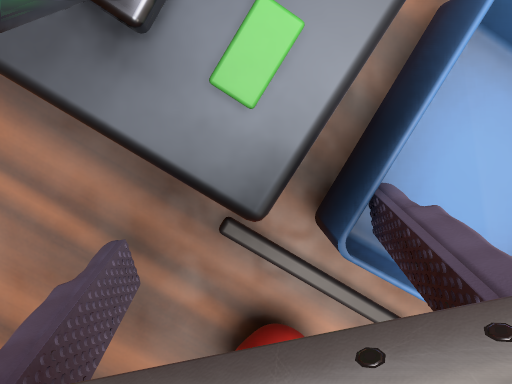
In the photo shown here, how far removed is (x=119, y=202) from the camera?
0.207 meters

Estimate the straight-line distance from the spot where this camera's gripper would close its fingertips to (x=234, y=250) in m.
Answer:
0.034

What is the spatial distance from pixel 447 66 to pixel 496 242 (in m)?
0.117

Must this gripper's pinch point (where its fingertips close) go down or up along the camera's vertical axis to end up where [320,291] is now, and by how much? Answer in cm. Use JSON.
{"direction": "down", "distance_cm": 3.3}

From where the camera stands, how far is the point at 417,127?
0.679ft

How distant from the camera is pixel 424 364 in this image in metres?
0.060

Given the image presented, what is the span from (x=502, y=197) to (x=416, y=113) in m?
0.097

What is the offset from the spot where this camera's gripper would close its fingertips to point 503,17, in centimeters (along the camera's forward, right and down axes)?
(-0.3, 11.5, -9.9)

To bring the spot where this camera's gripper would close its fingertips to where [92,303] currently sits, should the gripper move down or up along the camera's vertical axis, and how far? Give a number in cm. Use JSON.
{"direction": "down", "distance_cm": 1.9}

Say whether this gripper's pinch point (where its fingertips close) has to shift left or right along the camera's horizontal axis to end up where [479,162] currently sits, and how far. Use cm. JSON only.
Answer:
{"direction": "right", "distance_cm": 12.1}

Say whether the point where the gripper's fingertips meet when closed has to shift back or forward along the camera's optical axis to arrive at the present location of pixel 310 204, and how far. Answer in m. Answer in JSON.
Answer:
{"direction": "forward", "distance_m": 0.029}

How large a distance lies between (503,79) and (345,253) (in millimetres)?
128

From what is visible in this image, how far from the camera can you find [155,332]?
22.2 cm

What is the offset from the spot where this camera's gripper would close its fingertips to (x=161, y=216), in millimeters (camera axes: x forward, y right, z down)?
(25, -47, -8)

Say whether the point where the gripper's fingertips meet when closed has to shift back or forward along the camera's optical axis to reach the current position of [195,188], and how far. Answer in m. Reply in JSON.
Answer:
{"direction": "back", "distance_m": 0.045}

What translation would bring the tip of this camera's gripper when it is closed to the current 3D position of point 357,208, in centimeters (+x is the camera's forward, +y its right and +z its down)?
(-2.0, 4.4, -1.4)

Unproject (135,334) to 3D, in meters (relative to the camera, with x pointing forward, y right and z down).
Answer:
(0.221, -0.066, 0.078)

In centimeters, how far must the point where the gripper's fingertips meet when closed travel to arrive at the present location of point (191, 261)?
4.7

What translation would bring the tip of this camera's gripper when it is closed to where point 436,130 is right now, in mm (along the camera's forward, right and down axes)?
(23, 96, -52)

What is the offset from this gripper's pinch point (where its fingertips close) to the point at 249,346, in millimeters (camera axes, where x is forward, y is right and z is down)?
(12, -1, 55)
